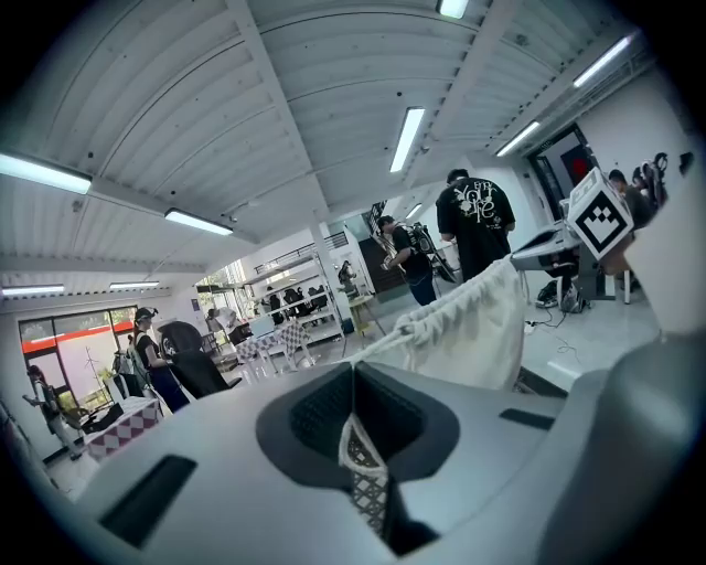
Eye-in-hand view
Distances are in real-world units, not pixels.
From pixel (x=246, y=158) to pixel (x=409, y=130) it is 6.5 feet.
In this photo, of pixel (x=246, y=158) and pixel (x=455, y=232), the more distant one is pixel (x=246, y=158).
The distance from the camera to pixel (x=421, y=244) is 6.1 feet.
